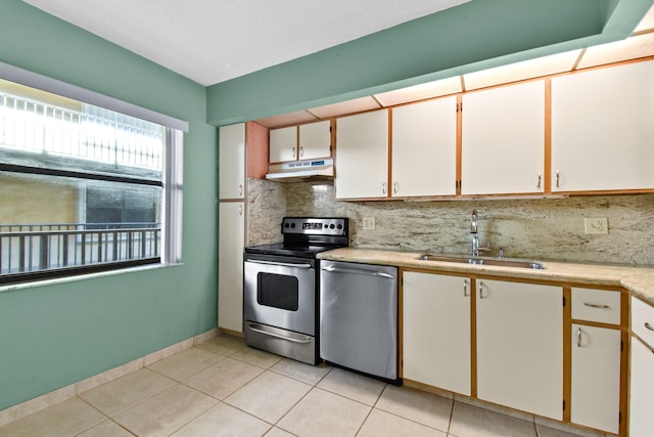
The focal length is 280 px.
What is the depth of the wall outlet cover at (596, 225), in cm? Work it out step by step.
Edges: (583, 226), (608, 226)
True size ≈ 17.3 cm
Size in pixels = 608 - 583 = 25 px
Distance = focal length × true size / size in pixels = 280 × 17.3 / 25 = 193.8 cm
